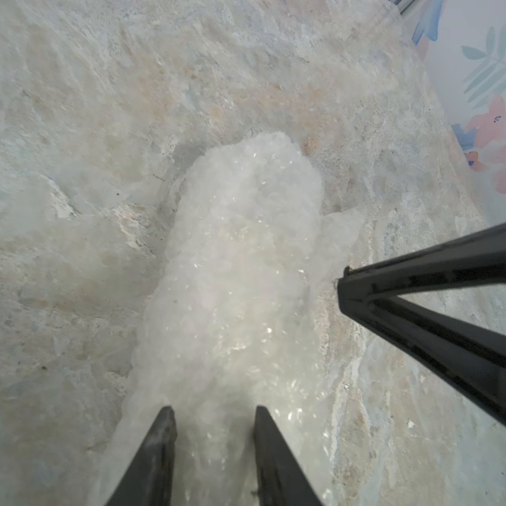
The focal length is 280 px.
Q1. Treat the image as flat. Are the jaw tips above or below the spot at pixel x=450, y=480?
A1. Above

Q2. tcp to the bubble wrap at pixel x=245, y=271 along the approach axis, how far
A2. 4.4 centimetres

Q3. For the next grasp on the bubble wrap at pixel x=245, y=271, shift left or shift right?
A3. Right

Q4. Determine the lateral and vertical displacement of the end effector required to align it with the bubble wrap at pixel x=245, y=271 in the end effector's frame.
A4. Right: 1.3 centimetres, up: 2.8 centimetres

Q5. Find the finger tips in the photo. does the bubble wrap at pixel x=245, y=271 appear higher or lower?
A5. Higher

